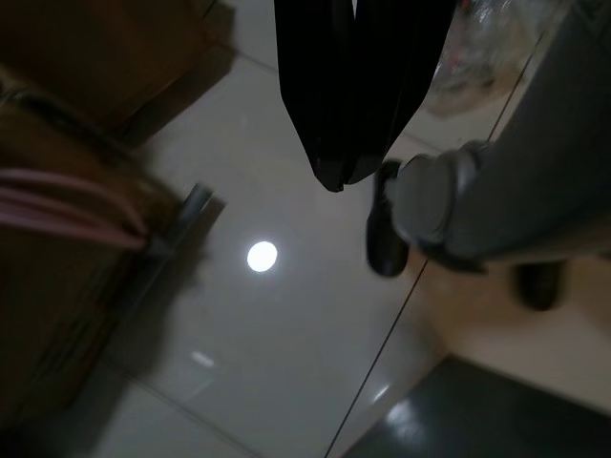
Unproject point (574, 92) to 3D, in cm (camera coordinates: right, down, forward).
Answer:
(8.8, -4.7, 12.2)

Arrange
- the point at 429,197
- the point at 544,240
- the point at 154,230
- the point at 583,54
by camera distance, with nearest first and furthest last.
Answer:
the point at 583,54
the point at 544,240
the point at 429,197
the point at 154,230

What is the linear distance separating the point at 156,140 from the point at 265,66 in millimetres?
252

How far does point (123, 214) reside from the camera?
46.8 centimetres

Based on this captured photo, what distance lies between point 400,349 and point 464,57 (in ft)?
1.606

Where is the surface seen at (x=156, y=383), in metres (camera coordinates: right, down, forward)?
(-0.252, 0.249, 0.633)

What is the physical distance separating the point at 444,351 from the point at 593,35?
1.870ft

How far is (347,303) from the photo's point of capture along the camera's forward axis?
2.064 ft

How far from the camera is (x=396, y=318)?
61.6 centimetres

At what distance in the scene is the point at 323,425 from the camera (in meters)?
0.597

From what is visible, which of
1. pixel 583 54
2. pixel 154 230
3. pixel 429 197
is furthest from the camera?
pixel 154 230

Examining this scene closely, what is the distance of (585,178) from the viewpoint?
130 millimetres

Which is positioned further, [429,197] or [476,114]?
[476,114]

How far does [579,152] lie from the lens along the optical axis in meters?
0.127

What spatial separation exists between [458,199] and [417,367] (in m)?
0.430

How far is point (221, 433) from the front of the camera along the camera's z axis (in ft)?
1.992

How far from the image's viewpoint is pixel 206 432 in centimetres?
61.0

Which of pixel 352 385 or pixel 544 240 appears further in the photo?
pixel 352 385

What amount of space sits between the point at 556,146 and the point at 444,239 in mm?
156

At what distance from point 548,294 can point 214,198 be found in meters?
0.571

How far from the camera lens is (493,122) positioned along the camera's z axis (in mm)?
635

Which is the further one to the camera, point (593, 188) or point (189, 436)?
point (189, 436)

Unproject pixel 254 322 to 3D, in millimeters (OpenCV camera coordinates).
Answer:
(-85, 145, 628)
